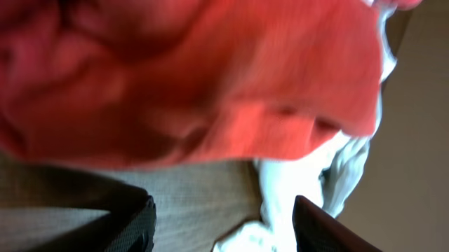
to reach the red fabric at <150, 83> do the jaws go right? no
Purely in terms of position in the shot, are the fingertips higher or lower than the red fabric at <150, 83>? lower
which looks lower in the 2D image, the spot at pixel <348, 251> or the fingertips the spot at pixel <348, 251>
